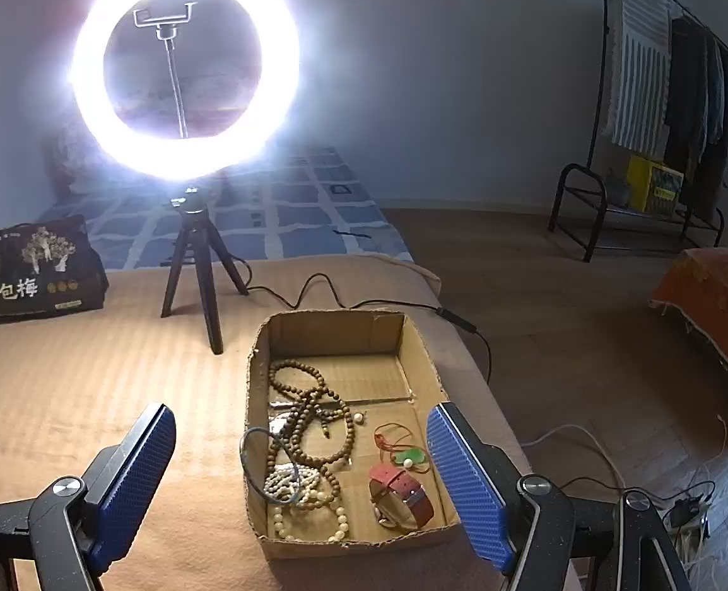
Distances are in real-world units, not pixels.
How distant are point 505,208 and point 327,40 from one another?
1220 mm

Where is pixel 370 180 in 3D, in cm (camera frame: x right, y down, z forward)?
(4.0, -53.0, 174.4)

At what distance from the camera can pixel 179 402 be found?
0.379m

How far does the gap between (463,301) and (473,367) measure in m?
0.748

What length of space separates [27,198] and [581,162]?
250.8 cm

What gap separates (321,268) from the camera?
2.111 ft

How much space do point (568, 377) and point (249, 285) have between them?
857mm

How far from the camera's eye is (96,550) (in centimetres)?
5.1

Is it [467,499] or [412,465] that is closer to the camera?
[467,499]

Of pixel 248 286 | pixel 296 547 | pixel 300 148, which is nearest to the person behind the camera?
pixel 296 547

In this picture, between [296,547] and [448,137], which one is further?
[448,137]

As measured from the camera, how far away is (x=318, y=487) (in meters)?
0.311

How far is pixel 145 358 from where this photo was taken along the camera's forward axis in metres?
0.428

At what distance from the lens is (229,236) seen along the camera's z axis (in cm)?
76.4

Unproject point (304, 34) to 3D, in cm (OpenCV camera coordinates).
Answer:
(-20.2, -108.1, 133.3)

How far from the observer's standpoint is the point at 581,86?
1.621 meters

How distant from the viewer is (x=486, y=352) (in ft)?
3.312
